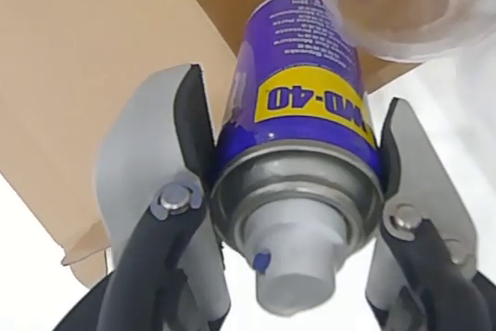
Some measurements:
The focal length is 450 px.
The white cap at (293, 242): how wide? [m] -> roughly 0.022 m
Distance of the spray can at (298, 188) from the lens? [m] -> roughly 0.102 m
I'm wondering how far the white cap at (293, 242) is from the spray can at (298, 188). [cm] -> roughly 1.2 cm
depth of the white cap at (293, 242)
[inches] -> roughly 3.8 in
